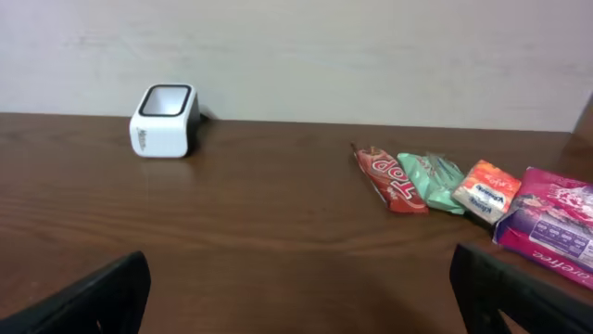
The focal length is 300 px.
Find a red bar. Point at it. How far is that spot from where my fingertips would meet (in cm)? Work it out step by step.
Where the fingertips would meet: pixel (293, 276), depth ≈ 9.5 cm
Red bar: pixel (389, 178), depth ≈ 40.7 cm
Forward = object depth − fingertip depth = 40.7 − 9.5 = 31.2 cm
Right of the fingertips ≈ 13.0 cm
Down from the fingertips ≈ -1.8 cm
Distance = √(forward² + right² + down²) = √(31.2² + 13.0² + (-1.8)²) = 33.8 cm
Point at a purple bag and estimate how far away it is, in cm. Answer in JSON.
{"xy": [554, 227], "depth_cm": 28.9}
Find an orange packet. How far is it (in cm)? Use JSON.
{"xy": [486, 189], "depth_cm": 33.5}
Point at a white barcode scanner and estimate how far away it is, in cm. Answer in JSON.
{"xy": [166, 121], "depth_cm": 45.6}
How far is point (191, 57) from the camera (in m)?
0.570
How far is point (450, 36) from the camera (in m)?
0.535
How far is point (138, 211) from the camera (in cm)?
37.5
